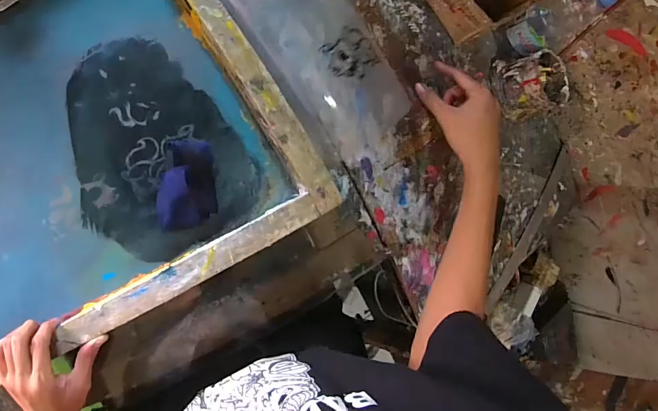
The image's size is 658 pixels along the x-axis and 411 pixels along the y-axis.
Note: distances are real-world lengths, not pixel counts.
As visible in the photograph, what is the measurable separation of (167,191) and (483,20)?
1.493 ft

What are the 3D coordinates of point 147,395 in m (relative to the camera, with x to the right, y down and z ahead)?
(-0.226, 0.259, 0.479)

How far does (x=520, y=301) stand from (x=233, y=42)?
66.3cm

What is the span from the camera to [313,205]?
0.430 metres

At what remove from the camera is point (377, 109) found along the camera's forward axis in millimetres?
545

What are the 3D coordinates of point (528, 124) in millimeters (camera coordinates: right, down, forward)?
(333, -123, 618)

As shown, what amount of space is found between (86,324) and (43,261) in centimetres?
9.1

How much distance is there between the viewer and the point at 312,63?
1.688 ft

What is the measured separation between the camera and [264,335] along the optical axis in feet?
1.635

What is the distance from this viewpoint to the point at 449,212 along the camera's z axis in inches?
22.49

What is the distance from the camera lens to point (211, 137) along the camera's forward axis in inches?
17.33

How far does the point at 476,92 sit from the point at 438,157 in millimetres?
120

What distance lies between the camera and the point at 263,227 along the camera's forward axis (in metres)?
0.417

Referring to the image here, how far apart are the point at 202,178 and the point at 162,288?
12.0 centimetres

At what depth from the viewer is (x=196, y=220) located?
420mm

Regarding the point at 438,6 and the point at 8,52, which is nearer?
the point at 8,52

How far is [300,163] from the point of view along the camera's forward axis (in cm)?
42.9

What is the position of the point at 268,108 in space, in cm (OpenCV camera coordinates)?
(-6.0, -10.0, 42.2)

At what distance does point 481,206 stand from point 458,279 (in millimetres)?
82
